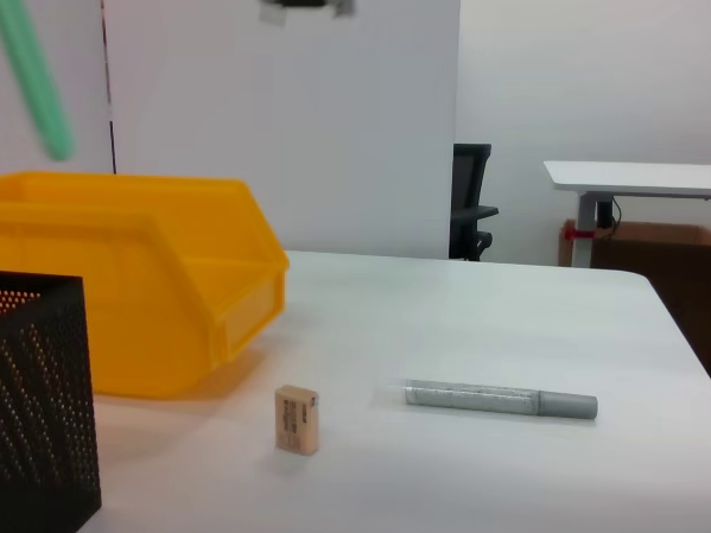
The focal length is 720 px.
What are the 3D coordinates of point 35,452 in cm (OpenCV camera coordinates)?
(-12.4, 7.2, 28.0)

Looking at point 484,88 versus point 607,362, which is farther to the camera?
point 484,88

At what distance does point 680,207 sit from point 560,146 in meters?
0.488

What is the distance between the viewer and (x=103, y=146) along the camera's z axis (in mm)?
846

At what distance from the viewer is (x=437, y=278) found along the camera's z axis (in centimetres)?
72.6

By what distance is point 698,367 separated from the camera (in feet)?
1.673

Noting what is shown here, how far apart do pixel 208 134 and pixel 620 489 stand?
2.064 feet

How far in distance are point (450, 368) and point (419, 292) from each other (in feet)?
0.592

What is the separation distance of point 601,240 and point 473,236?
0.739 metres

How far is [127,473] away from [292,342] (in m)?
0.200

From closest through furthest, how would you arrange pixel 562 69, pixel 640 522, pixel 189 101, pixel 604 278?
pixel 640 522 < pixel 604 278 < pixel 189 101 < pixel 562 69

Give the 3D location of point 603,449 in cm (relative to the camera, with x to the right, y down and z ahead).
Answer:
(13.3, 9.9, 39.5)

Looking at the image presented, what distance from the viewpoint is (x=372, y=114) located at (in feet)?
2.653

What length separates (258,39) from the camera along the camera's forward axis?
80.6 centimetres

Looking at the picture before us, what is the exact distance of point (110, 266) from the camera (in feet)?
1.366

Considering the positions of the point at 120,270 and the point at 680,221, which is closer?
the point at 120,270

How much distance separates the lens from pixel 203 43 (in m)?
0.817

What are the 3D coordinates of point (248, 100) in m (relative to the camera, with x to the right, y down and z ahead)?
(-0.122, -0.190, 0.826)

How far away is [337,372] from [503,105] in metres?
2.345

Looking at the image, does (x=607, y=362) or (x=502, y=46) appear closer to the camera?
(x=607, y=362)

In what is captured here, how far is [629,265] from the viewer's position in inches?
90.91

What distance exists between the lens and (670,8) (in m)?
2.510

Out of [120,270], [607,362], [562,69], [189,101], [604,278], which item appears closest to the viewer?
[120,270]
